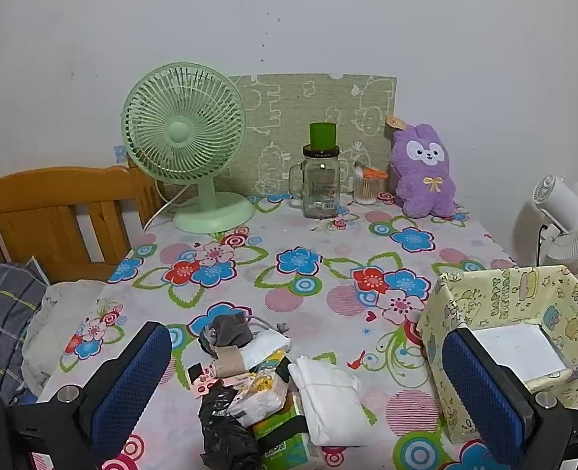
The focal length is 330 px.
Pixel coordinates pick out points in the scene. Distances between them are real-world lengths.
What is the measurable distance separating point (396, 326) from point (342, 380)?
138 millimetres

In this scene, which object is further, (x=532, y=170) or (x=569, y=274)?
(x=532, y=170)

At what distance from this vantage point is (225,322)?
1.125 feet

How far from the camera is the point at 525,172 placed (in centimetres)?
74.8

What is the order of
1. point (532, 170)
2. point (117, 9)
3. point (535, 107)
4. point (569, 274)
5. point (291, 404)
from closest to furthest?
point (291, 404) < point (569, 274) < point (117, 9) < point (535, 107) < point (532, 170)

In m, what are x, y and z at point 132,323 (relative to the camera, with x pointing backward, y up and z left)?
(-0.403, -0.121, 0.216)

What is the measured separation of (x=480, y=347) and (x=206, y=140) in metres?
0.496

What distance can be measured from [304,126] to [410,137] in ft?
0.780

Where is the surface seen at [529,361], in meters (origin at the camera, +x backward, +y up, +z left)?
(-0.289, -0.152, -0.282)

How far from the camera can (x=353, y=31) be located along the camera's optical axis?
60.3 cm

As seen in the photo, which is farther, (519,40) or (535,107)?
(535,107)

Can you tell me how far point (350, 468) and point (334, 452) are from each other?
0.073ft

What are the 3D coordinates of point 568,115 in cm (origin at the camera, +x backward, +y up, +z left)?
(-65.4, 35.3, -82.1)

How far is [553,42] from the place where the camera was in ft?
1.826

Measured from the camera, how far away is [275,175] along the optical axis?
0.766 metres

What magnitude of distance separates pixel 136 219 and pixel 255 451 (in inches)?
28.40

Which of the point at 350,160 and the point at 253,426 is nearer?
the point at 253,426

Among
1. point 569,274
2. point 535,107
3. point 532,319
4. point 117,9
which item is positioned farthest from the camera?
point 535,107

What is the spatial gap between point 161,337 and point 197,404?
24.5cm

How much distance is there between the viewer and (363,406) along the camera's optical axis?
292mm

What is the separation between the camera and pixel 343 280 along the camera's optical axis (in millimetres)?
477

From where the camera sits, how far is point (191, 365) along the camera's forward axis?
13.64 inches

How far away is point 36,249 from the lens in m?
0.808
